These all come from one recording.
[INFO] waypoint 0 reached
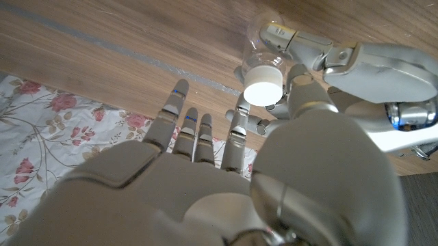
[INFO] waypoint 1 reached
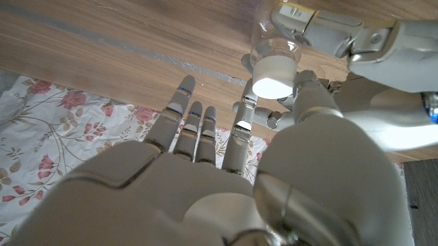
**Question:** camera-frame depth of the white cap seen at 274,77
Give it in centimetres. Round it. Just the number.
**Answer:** 13

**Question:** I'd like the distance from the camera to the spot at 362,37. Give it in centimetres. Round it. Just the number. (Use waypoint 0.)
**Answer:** 21

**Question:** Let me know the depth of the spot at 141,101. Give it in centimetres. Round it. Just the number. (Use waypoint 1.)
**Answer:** 48

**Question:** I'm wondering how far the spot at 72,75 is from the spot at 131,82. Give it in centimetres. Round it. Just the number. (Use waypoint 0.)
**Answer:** 16

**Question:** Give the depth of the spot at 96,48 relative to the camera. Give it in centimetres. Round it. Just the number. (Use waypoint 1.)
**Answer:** 30

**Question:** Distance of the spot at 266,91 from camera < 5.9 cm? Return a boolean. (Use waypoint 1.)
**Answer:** false

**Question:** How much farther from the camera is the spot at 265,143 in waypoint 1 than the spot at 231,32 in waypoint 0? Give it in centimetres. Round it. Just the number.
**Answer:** 38

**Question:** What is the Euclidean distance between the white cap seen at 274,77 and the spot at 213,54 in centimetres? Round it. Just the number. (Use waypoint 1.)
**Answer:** 18

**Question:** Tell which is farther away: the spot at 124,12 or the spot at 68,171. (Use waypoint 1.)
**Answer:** spot at 68,171

